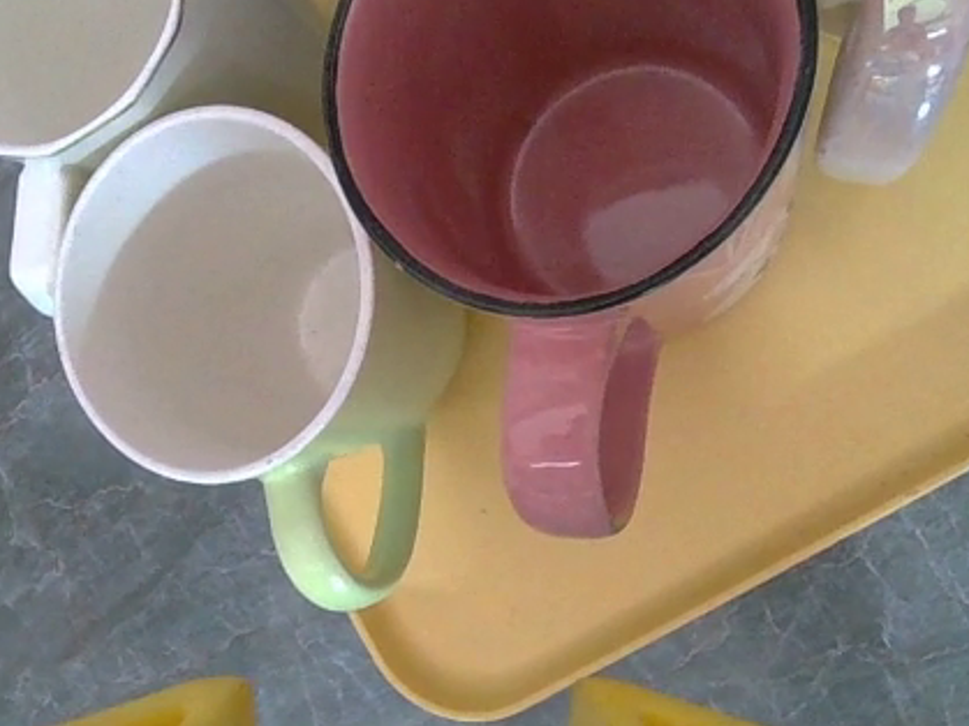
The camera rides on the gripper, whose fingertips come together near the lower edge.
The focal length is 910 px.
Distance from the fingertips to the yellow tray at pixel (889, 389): 19.8 cm.
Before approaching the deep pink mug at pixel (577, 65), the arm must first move 4.4 cm to the right and 4.3 cm up.
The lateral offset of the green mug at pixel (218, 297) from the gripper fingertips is 5.5 cm to the left.
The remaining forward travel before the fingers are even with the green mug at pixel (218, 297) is 17.1 cm.
